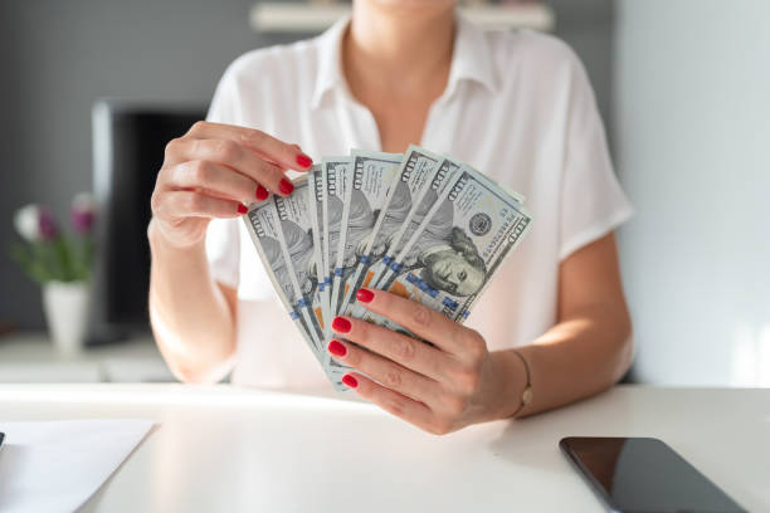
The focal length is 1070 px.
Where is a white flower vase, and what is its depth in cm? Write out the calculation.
Position in the image: (67, 314)
Edge pixels: (64, 282), (69, 356)
Apparent size = √((69 - 64)² + (356 - 282)²) = 74 px
True size ≈ 13.5 cm
Distance from the camera = focal length · true size / apparent size = 1070 · 13.5 / 74 = 195.2 cm
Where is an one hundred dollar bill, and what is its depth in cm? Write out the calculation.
Position in the image: (331, 240)
Edge pixels: (334, 384), (336, 157)
Apparent size = √((336 - 334)² + (384 - 157)²) = 227 px
True size ≈ 15.7 cm
Distance from the camera = focal length · true size / apparent size = 1070 · 15.7 / 227 = 74.0 cm
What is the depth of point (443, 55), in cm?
101.4
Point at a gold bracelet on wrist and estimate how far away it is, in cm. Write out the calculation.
Position in the image: (527, 387)
Edge pixels: (517, 414), (524, 357)
Apparent size = √((524 - 517)² + (414 - 357)²) = 57 px
True size ≈ 4.0 cm
Distance from the camera = focal length · true size / apparent size = 1070 · 4.0 / 57 = 75.1 cm
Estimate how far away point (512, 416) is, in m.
0.754
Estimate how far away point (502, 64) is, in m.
1.004
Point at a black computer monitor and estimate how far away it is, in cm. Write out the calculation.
Position in the image: (127, 205)
Edge pixels: (107, 341), (140, 102)
Apparent size = √((140 - 107)² + (341 - 102)²) = 241 px
True size ≈ 45.2 cm
Distance from the camera = focal length · true size / apparent size = 1070 · 45.2 / 241 = 200.7 cm
